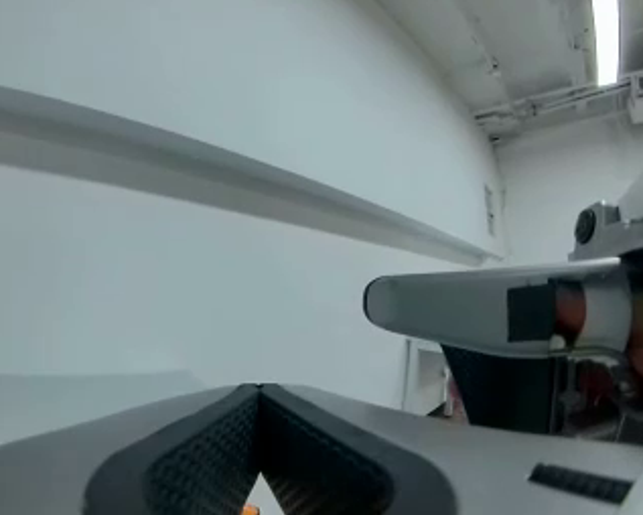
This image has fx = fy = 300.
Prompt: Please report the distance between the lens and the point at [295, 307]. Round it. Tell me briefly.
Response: It's 133 centimeters away.

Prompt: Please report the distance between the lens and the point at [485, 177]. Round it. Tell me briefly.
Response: It's 336 centimeters away.

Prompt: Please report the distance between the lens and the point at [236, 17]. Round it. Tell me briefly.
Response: It's 96 centimeters away.

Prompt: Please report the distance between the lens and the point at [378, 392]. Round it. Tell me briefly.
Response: It's 182 centimeters away.

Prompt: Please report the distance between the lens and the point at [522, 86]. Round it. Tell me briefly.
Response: It's 296 centimeters away.

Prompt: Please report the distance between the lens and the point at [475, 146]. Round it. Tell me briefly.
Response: It's 320 centimeters away.

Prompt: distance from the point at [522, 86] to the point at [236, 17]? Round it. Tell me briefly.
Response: Approximately 342 centimeters.

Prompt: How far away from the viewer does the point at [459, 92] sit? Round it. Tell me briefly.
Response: 300 centimeters, roughly.

